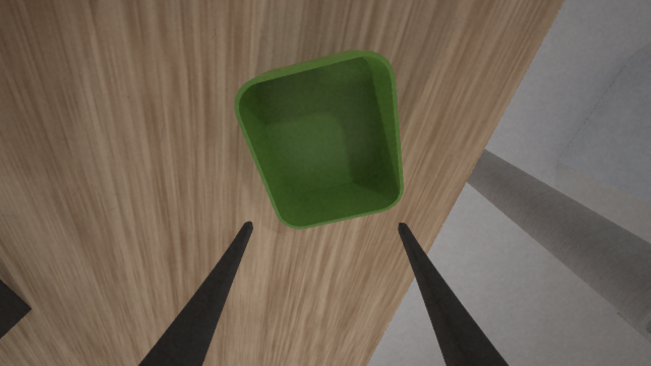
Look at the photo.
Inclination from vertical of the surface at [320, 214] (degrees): 0
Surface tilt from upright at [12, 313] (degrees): 0
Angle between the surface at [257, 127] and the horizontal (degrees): 90
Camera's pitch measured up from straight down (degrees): 29
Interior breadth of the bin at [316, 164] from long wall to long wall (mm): 74
